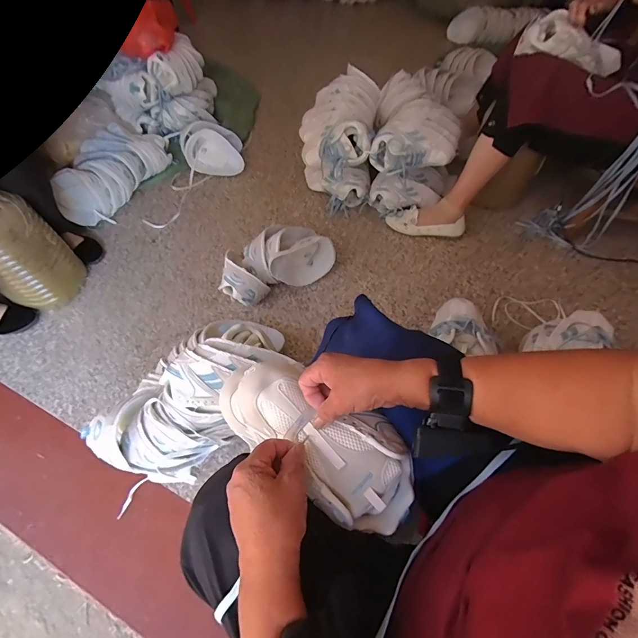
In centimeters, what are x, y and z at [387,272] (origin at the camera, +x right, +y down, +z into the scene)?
(20.4, -13.8, 105.8)

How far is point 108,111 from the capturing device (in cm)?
128.8

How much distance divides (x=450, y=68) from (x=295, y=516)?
5.868ft

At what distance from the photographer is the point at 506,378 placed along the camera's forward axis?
11.95 inches

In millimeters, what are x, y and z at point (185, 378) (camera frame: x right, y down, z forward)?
(-233, 104, 619)

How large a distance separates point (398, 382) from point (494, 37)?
2.070m

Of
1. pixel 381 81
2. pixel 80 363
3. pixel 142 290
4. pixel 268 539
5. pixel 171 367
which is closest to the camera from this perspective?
pixel 268 539

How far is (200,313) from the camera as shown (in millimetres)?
1003

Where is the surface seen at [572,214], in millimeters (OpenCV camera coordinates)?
(715, -294, 1001)

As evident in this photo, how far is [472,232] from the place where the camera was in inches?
45.02

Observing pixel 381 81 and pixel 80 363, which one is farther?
pixel 381 81

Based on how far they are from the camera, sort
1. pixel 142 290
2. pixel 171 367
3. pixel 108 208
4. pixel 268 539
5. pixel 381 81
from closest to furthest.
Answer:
pixel 268 539 → pixel 171 367 → pixel 142 290 → pixel 108 208 → pixel 381 81

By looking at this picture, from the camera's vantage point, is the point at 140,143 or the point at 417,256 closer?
the point at 417,256

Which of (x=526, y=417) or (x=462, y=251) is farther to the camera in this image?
(x=462, y=251)

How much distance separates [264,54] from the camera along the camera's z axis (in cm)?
202.8

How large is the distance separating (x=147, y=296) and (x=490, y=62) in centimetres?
158.7

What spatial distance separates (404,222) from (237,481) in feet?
3.170

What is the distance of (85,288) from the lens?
1045mm

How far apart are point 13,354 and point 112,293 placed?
0.283 meters

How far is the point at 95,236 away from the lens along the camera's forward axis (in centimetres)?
115.0

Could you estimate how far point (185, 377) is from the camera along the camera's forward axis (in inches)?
24.37

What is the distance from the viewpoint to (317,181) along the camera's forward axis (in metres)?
1.181

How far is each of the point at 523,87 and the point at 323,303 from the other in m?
0.700
